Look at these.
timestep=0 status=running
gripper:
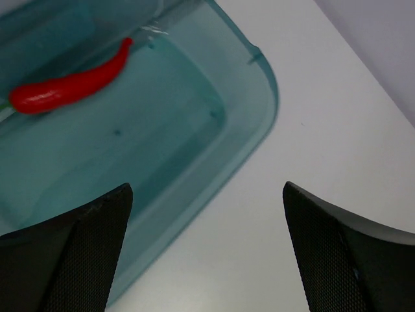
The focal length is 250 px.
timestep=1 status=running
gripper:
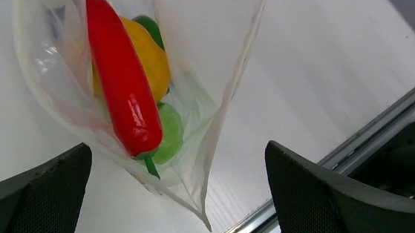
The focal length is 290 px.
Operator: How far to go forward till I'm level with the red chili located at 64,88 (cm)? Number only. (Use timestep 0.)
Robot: 14.9
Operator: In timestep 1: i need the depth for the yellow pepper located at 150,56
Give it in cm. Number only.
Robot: 22.7
